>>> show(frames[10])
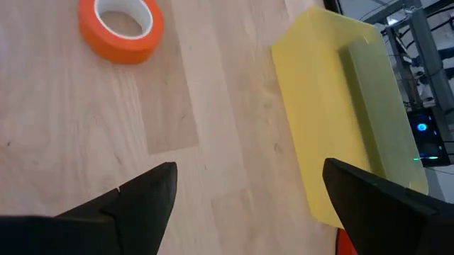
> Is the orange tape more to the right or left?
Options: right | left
left
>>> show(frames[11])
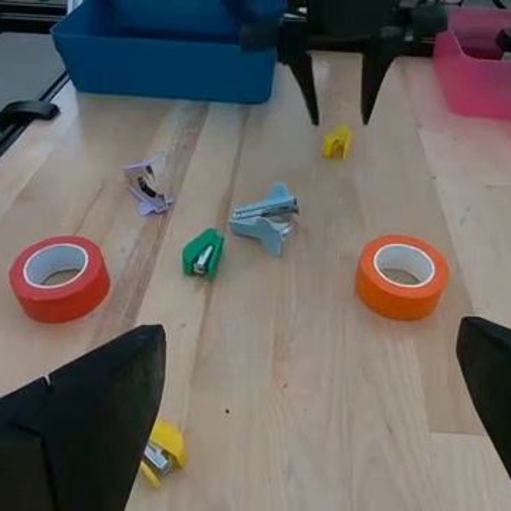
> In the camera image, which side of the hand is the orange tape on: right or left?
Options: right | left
right
